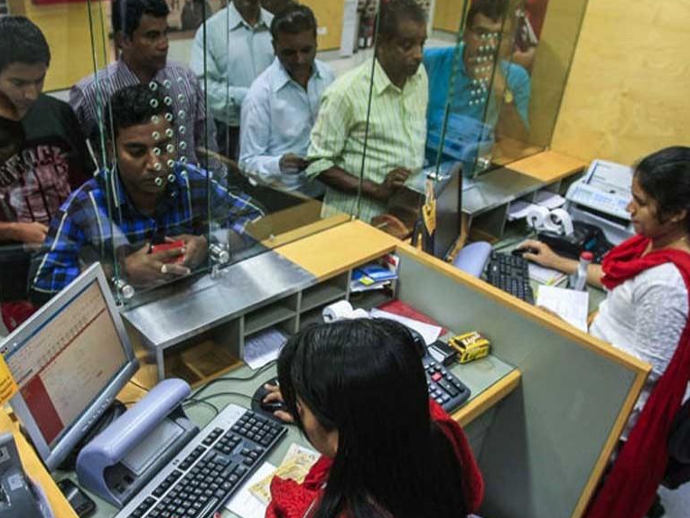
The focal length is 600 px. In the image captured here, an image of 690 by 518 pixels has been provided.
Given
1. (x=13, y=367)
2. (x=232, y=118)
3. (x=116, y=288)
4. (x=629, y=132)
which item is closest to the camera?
(x=13, y=367)

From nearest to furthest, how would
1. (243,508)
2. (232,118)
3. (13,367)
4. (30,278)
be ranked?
1. (13,367)
2. (243,508)
3. (30,278)
4. (232,118)

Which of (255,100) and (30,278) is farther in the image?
(255,100)

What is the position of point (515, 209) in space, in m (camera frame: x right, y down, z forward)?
(0.74, -0.21, 2.59)

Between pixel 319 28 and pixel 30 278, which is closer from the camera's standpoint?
pixel 30 278

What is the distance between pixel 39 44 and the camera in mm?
1662

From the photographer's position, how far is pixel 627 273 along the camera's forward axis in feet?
5.87

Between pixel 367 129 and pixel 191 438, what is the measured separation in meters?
1.29

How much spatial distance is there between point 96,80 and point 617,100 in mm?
2269

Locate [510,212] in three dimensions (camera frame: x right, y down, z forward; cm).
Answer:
(71, -20, 255)

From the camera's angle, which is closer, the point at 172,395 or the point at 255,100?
the point at 172,395

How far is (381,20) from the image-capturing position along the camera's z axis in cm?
209

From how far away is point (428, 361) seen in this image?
1670mm

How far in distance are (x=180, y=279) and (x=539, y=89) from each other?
81.1 inches

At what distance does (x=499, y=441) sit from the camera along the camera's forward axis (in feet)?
6.11

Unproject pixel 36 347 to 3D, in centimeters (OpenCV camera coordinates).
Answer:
(-56, 16, 109)

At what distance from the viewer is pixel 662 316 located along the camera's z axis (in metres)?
1.66

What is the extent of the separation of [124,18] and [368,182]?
976mm

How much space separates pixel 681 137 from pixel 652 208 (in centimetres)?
108

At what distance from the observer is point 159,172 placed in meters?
1.50

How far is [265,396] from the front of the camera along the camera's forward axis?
59.2 inches

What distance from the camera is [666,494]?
225cm

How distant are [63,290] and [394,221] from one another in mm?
1272
